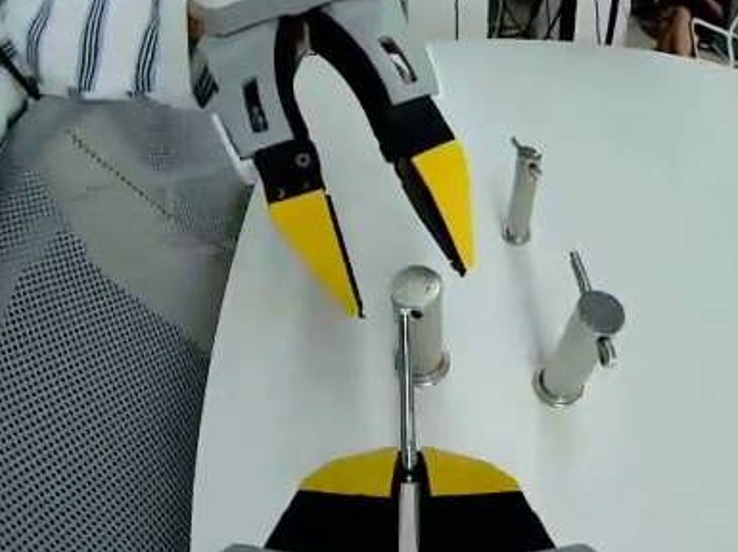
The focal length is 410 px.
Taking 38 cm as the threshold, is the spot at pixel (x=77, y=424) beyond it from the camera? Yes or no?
no
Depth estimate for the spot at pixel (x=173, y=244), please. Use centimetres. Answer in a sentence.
Measured from the camera, the spot at pixel (x=173, y=244) is 26.8 cm away.
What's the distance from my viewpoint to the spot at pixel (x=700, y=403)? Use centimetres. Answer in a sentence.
Along the camera's viewing axis, the spot at pixel (x=700, y=403) is 15.2 cm out.
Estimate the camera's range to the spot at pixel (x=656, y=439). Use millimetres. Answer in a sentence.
The z-distance from the camera to the spot at pixel (x=656, y=439) is 147 mm.
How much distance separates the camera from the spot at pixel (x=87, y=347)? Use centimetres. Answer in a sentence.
The z-distance from the camera to the spot at pixel (x=87, y=347) is 18.8 cm.
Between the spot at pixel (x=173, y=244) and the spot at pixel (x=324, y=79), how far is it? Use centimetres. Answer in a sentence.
The spot at pixel (x=324, y=79) and the spot at pixel (x=173, y=244) sit about 28.8 cm from each other.
